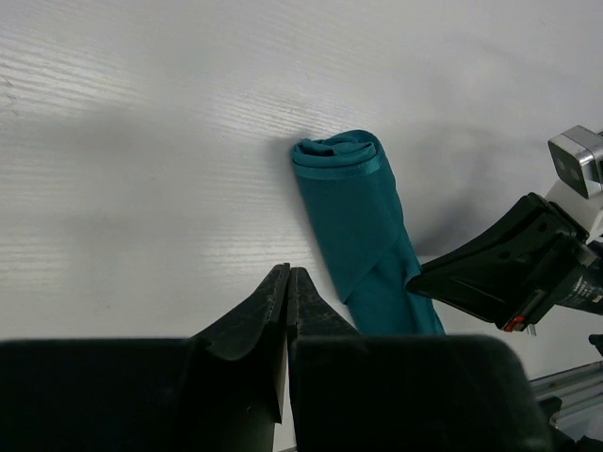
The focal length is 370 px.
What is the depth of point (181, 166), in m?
0.245
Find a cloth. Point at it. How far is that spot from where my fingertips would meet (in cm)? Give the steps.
Where the fingertips would meet: pixel (289, 271), depth ≈ 14.9 cm
Cloth: pixel (346, 181), depth ≈ 26.7 cm
Forward = object depth - fingertip depth = 26.7 - 14.9 = 11.8 cm
Right of the fingertips ≈ 3.6 cm
Down from the fingertips ≈ -5.2 cm
Straight-line distance = √(forward² + right² + down²) = √(11.8² + 3.6² + (-5.2)²) = 13.4 cm
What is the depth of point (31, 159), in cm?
20.6
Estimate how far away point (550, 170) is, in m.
0.446
